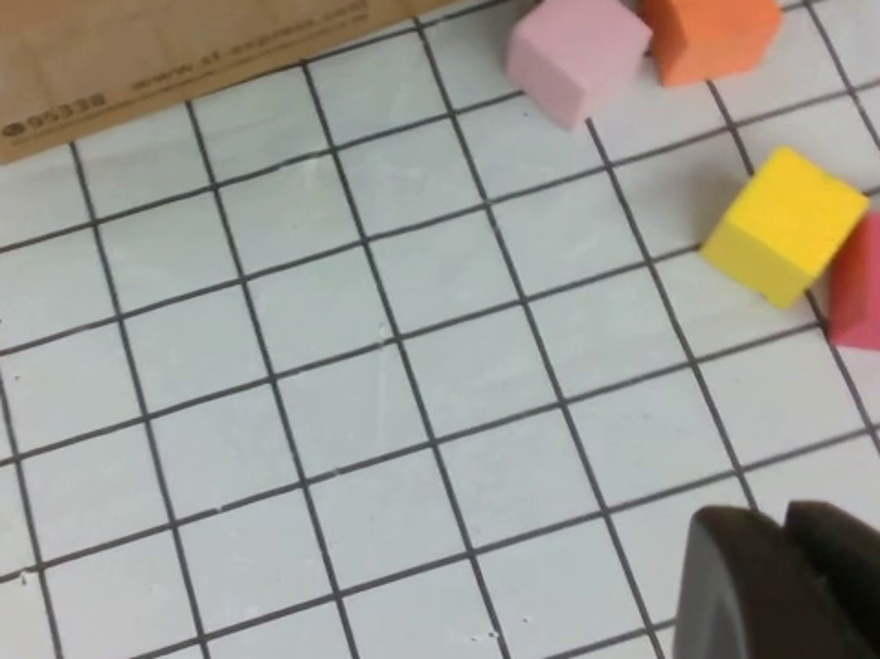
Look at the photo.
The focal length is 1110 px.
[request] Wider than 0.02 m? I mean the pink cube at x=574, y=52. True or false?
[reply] True
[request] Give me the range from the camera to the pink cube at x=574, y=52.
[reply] About 40.1 cm
